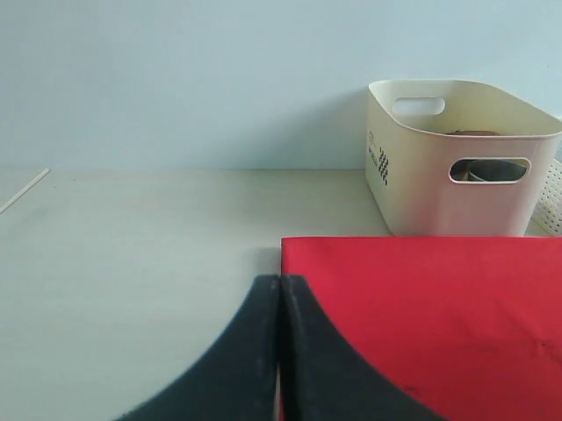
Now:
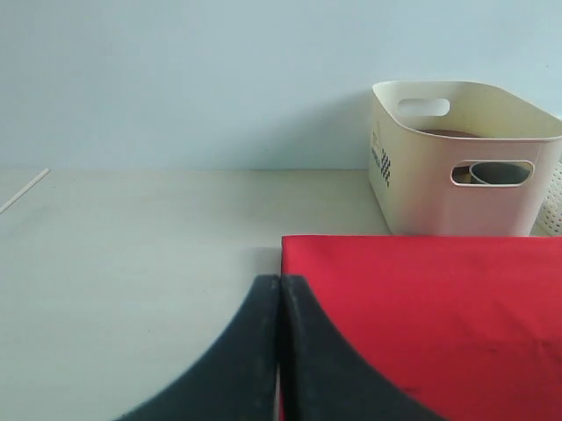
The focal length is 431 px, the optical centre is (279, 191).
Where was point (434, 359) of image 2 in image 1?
[435, 355]
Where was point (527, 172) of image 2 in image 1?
[523, 169]
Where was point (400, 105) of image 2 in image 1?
[397, 104]
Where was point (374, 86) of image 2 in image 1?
[370, 85]
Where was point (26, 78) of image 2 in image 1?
[22, 80]
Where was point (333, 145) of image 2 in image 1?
[330, 144]
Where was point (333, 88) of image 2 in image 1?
[330, 87]
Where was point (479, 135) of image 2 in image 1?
[475, 133]
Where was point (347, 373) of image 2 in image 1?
on the gripper
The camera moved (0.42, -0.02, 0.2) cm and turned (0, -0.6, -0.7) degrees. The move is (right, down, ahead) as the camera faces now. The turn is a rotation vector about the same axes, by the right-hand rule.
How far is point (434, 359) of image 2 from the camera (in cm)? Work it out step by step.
Same point in image 1: (435, 355)
Lens distortion: small
With the camera's turn undone = (435, 355) rotated by (0, 0.6, 0.7) degrees = (438, 358)
Parallax in x = 438 − 434 = 4 px, too small to triangulate
Depth ≈ 32.4 cm
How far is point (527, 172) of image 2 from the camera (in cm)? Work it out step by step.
Same point in image 1: (523, 169)
Lens distortion: small
With the camera's turn undone = (523, 169) rotated by (0, 0.6, 0.7) degrees = (529, 172)
Parallax in x = 529 − 527 = 2 px, too small to triangulate
Depth ≈ 43.3 cm
